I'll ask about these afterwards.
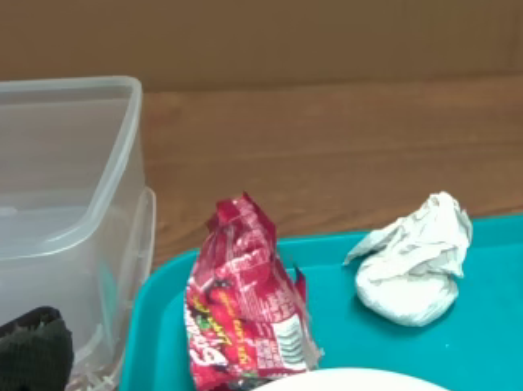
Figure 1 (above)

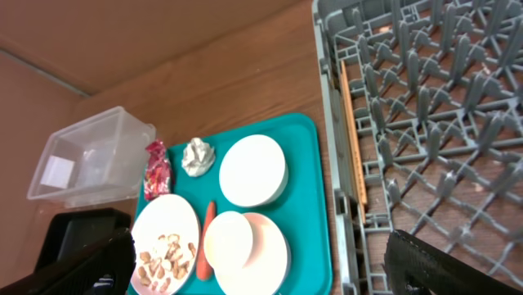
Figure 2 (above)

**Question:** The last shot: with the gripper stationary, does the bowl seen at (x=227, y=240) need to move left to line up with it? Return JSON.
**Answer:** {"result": false}

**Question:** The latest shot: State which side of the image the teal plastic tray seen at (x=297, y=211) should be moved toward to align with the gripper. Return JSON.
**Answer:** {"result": "left"}

